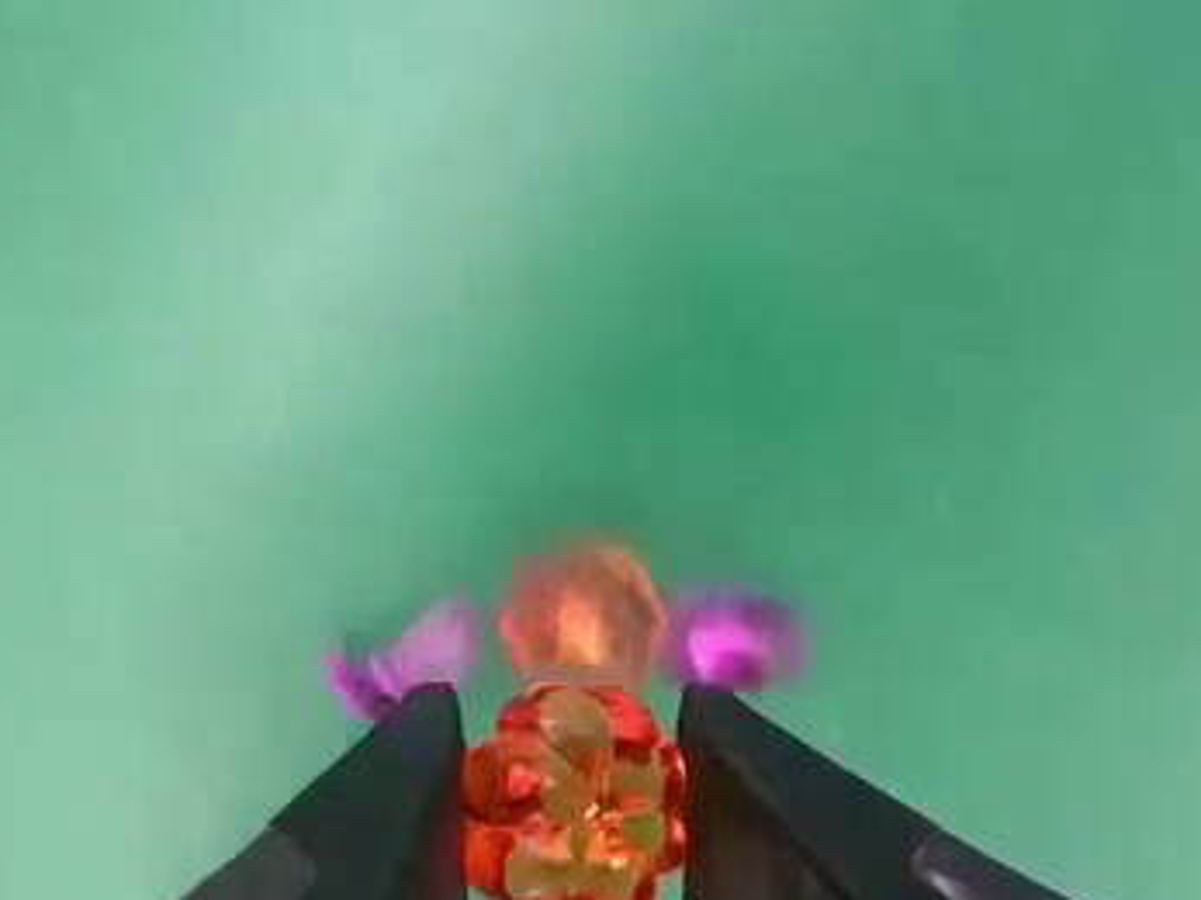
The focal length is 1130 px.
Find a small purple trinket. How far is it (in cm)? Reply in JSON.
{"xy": [738, 631], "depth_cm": 14.6}
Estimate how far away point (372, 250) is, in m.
0.14
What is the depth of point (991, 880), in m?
0.07
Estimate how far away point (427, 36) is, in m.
0.13
